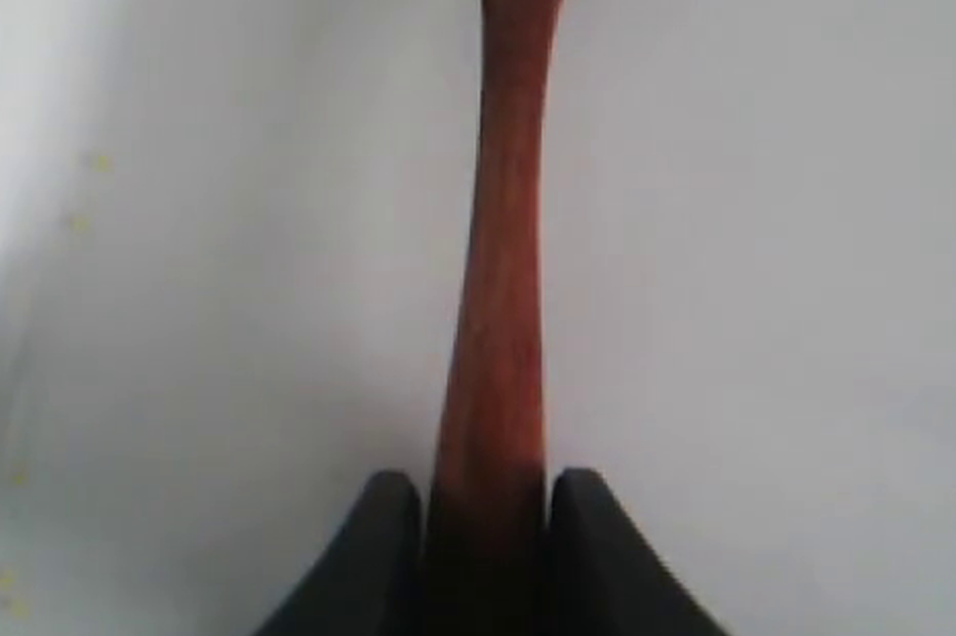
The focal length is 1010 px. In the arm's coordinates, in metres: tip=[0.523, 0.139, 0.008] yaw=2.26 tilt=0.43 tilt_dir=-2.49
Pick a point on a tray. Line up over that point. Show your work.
Tray: at (864, 239)
Spot straight below the gripper: (483, 545)
Error right in the image ≈ 0.051 m
Error up in the image ≈ 0.038 m
Image right, in the arm's axes = (cos(yaw), sin(yaw)) = (cos(2.26), sin(2.26)) = (-0.636, 0.772)
Image up, in the arm's axes = (-sin(yaw), cos(yaw)) = (-0.772, -0.636)
Move = error right × image right + error up × image up = 0.051 × (-0.636, 0.772) + 0.038 × (-0.772, -0.636) = (-0.062, 0.015) m
New position = tip + move = (0.523, 0.139) + (-0.062, 0.015) = (0.461, 0.154) m
Length of the move = √((-0.062)² + 0.015²) = 0.064 m
Lined up already (within 0.02 m)? 0.064 ≥ 0.02, so no
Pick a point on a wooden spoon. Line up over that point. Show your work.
Wooden spoon: at (495, 300)
Spot straight below the gripper: (483, 545)
Error right in the image ≈ 0.000 m
Error up in the image ≈ 0.028 m
Image right, in the arm's axes = (cos(yaw), sin(yaw)) = (cos(2.26), sin(2.26)) = (-0.636, 0.772)
Image up, in the arm's axes = (-sin(yaw), cos(yaw)) = (-0.772, -0.636)
Move = error right × image right + error up × image up = 0.000 × (-0.636, 0.772) + 0.028 × (-0.772, -0.636) = (-0.022, -0.018) m
New position = tip + move = (0.523, 0.139) + (-0.022, -0.018) = (0.501, 0.121) m
Length of the move = √((-0.022)² + (-0.018)²) = 0.028 m
Lined up already (within 0.02 m)? 0.028 ≥ 0.02, so no
